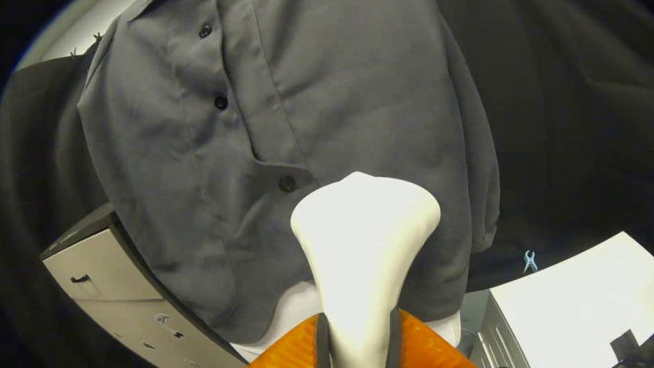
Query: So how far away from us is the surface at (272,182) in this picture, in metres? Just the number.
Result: 0.258
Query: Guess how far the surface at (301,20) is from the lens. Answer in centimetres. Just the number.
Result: 21.2
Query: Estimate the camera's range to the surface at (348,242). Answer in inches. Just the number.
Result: 5.8
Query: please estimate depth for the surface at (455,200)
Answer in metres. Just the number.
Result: 0.228
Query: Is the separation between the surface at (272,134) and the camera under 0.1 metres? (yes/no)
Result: No.
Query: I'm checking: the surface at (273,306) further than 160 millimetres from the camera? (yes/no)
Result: Yes.
